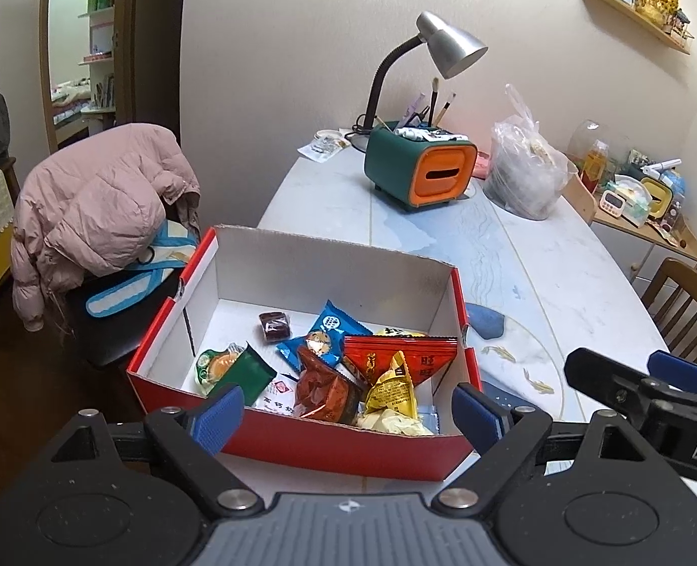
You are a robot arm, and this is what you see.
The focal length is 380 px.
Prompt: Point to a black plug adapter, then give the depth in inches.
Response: I can't see the black plug adapter here.

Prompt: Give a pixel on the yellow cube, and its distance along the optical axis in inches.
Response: This image doesn't seem to have a yellow cube in it.

Prompt: Give the pixel coordinates of the marbled worktop.
Response: (x=578, y=285)

